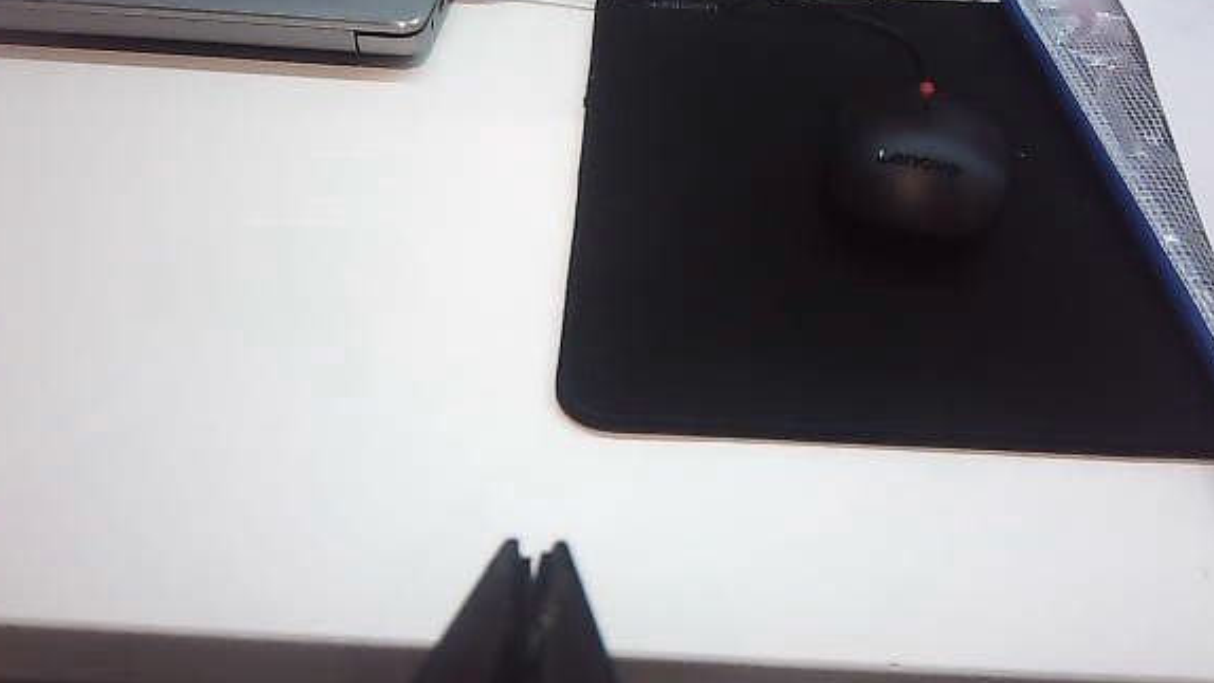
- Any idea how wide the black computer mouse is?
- ~6.0 cm
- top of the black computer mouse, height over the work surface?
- ~3.5 cm
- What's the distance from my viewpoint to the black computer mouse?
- ~32.1 cm
